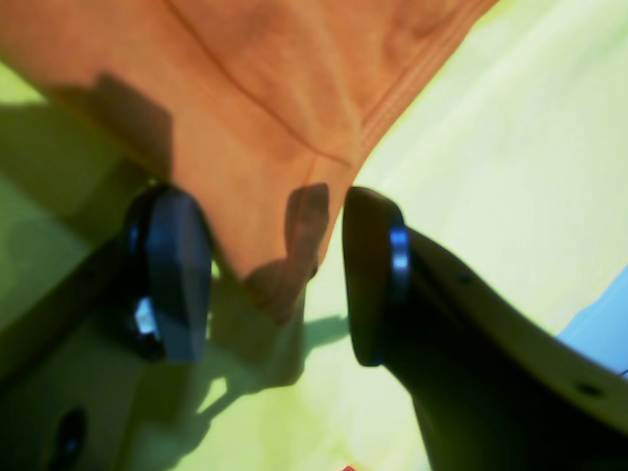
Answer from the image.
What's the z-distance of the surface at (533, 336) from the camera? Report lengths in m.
Close to 0.067 metres.

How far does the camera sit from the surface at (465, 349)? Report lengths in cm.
I'd say 7.1 centimetres.

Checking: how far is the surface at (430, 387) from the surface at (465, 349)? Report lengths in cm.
Straight line: 1.5 centimetres.

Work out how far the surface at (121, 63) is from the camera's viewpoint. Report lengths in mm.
Roughly 87 millimetres.

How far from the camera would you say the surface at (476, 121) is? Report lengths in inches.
The depth is 6.5 inches.

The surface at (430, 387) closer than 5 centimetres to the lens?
no

